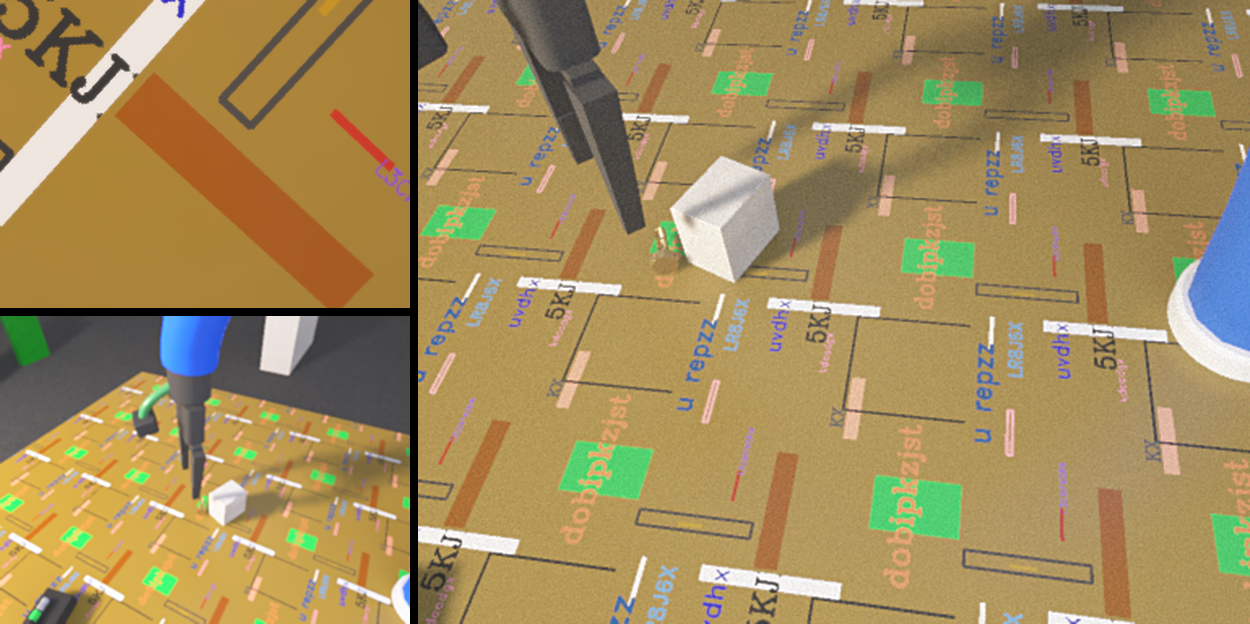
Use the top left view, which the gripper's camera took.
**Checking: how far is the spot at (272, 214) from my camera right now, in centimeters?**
about 20.6 cm

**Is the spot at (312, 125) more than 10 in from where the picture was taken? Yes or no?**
no

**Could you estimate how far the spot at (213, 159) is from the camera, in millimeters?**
about 202 mm

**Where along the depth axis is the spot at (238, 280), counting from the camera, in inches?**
about 8.1 in

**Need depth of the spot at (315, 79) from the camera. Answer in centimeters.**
about 20.4 cm

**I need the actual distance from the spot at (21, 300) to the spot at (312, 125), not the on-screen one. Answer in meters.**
about 0.077 m

